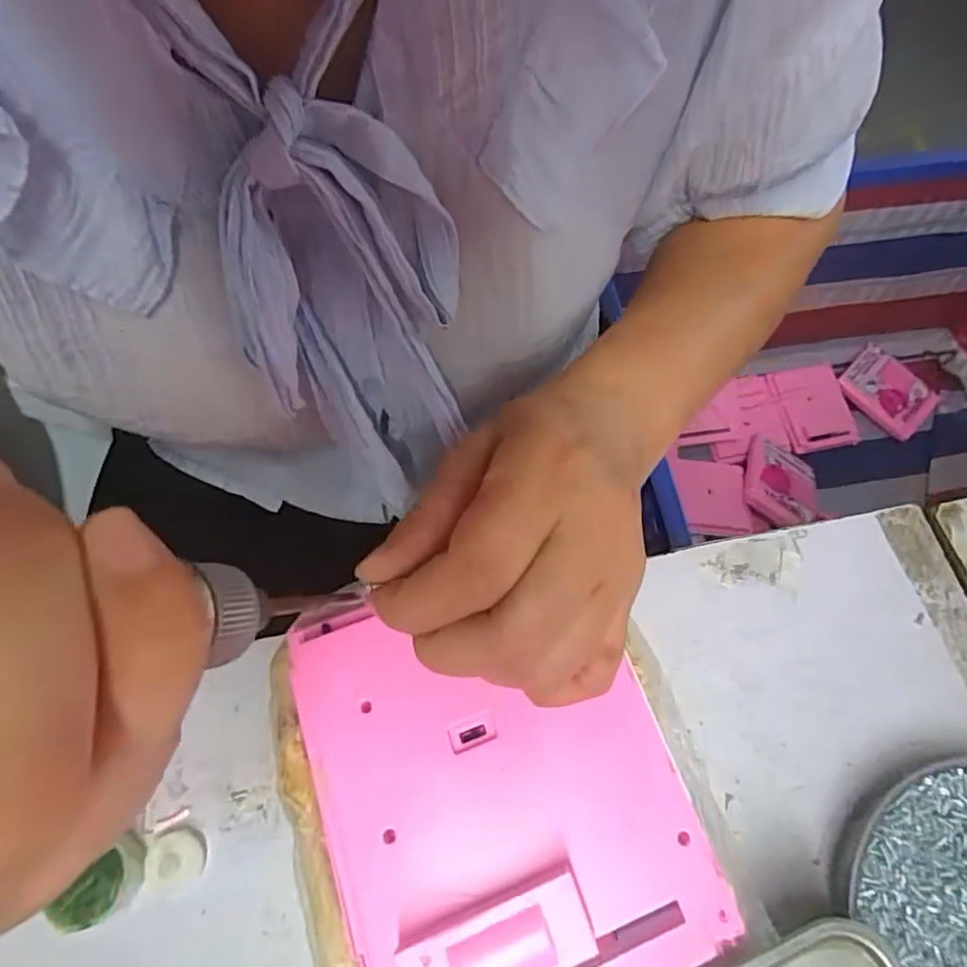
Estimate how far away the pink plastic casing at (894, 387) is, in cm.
112.9
